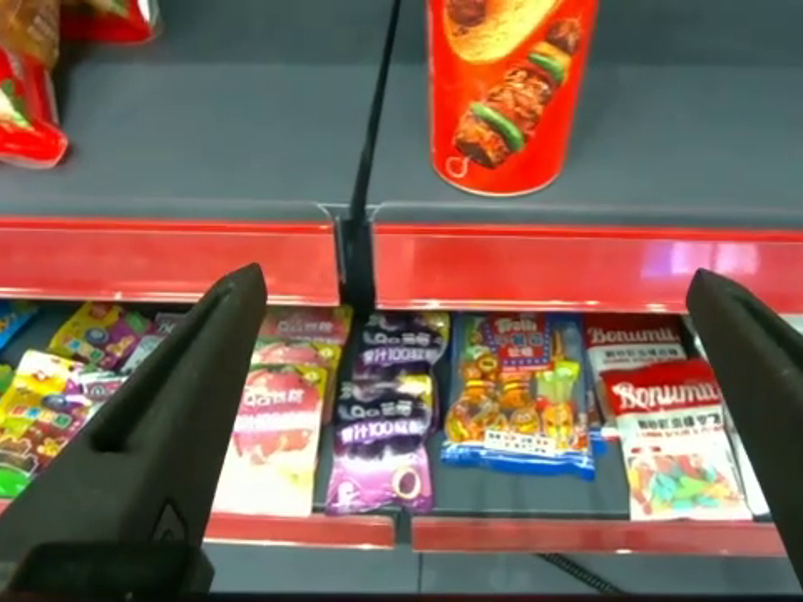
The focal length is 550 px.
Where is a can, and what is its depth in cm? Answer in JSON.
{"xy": [509, 44], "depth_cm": 20.2}
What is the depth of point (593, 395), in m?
0.624
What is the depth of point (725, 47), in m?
0.347
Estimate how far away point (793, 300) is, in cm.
25.1
